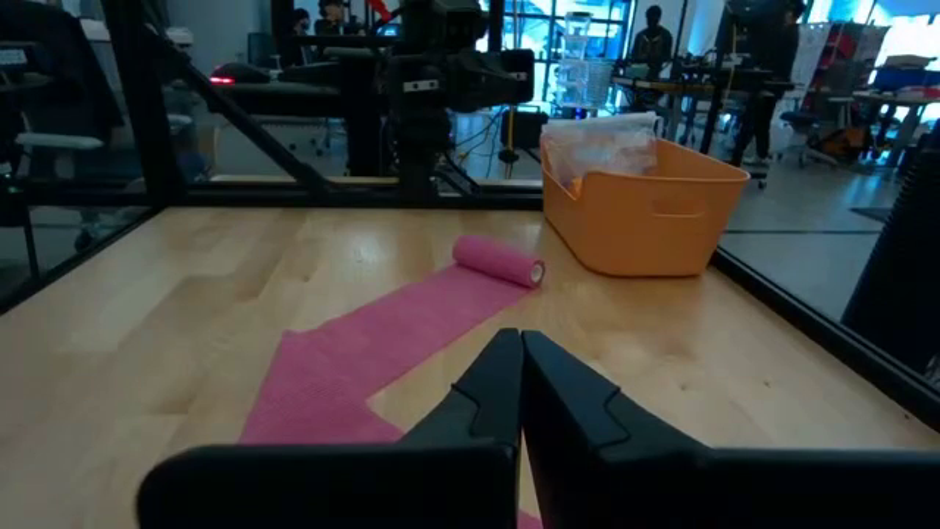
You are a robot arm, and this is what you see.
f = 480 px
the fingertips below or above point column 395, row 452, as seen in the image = Above.
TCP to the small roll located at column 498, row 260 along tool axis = 0.381 m.
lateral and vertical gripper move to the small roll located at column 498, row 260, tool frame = Right by 0.015 m; down by 0.116 m.
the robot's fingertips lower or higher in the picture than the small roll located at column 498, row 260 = Lower.
